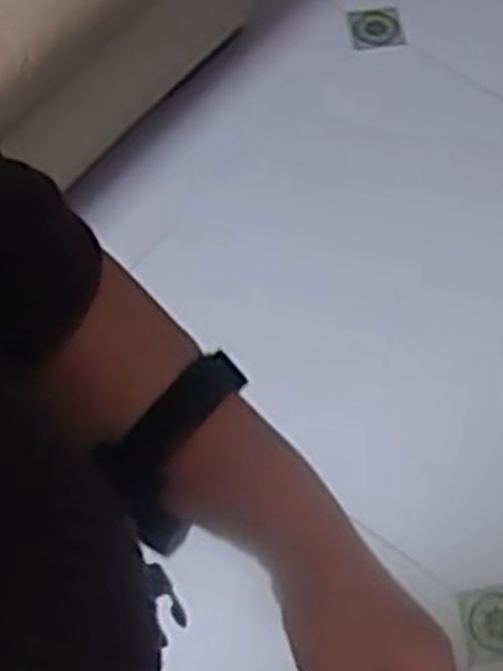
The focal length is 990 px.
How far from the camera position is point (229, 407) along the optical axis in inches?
17.68

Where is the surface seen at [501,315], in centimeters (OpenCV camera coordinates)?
(48.6, -3.9, 188.6)

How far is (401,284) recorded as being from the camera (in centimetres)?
194.2

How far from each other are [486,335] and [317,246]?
0.376 metres

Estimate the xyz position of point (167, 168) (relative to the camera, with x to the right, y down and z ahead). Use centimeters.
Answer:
(-15.5, -31.7, 194.0)

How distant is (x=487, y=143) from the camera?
184.1 cm

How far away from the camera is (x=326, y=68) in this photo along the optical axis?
1901 millimetres

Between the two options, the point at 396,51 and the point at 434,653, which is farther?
the point at 396,51

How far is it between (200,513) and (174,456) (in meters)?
0.031

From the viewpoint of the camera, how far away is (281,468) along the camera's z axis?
44.7 centimetres

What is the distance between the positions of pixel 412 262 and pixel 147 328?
1.532 metres

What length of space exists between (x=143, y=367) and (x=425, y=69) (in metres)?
1.571

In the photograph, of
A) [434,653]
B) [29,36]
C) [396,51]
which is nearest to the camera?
[434,653]

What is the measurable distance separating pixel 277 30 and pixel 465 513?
0.990 meters

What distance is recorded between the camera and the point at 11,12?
154.3 centimetres

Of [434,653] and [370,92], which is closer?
[434,653]

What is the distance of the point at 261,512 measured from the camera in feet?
1.461

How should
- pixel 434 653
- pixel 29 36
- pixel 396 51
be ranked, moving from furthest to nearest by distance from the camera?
pixel 396 51, pixel 29 36, pixel 434 653

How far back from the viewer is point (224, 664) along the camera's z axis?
1.363 metres

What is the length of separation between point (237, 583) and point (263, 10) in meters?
1.090

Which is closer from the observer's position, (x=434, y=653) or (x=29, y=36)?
(x=434, y=653)

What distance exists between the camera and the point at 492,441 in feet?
6.174

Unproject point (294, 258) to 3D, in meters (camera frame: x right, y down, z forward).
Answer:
(0.088, -0.150, 1.965)
